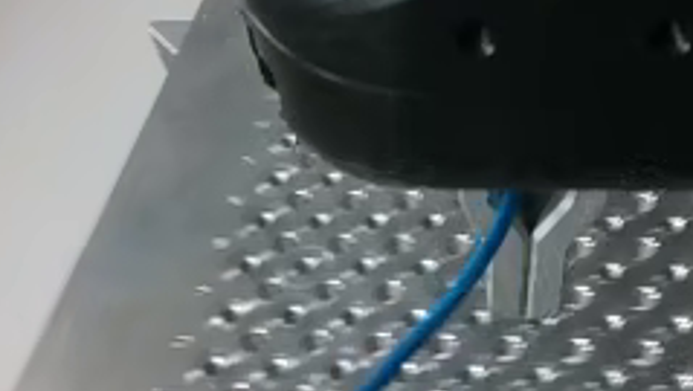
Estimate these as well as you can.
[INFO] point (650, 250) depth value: 0.27 metres
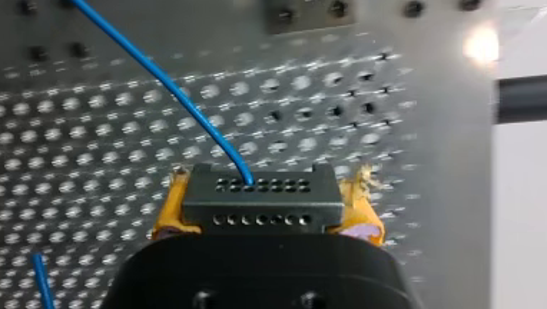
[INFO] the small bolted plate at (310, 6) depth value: 0.26 metres
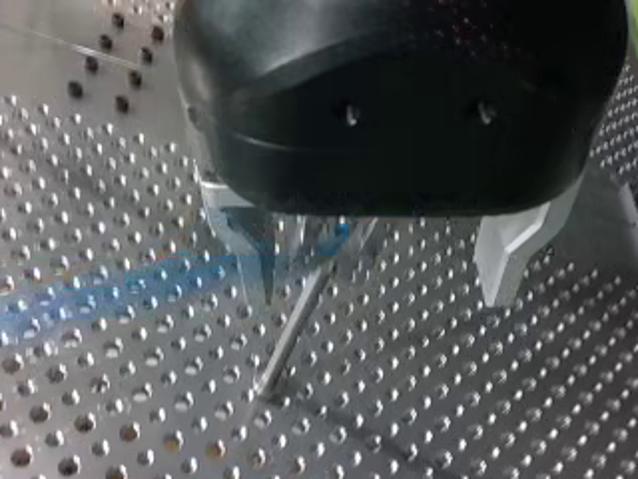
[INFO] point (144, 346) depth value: 0.31 metres
